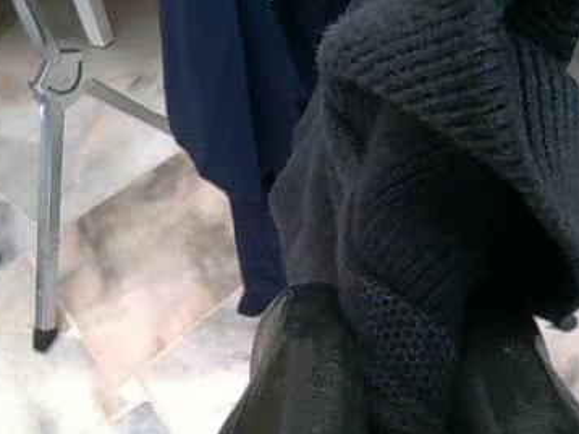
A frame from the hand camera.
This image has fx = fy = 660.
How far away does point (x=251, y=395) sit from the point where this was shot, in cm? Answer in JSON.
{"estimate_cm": 6.7}
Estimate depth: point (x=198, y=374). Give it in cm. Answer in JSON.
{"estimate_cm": 88.2}
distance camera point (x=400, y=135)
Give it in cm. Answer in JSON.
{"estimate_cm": 6.6}
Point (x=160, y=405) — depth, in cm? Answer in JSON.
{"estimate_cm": 85.9}
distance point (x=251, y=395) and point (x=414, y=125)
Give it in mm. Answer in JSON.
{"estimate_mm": 32}
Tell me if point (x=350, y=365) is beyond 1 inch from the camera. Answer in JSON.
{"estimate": true}
